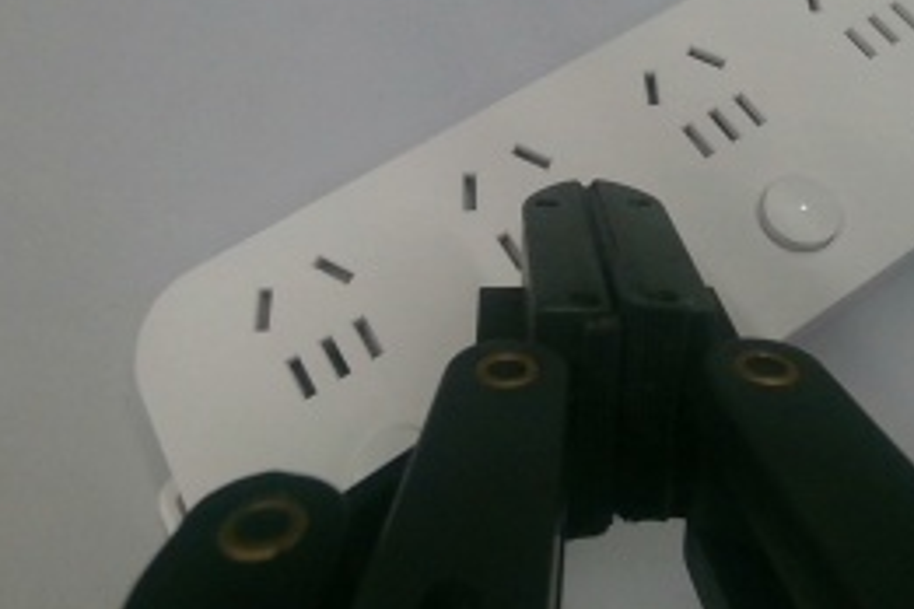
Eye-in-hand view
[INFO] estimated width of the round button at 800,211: 1.3 cm
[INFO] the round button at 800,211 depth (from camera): 13.7 cm
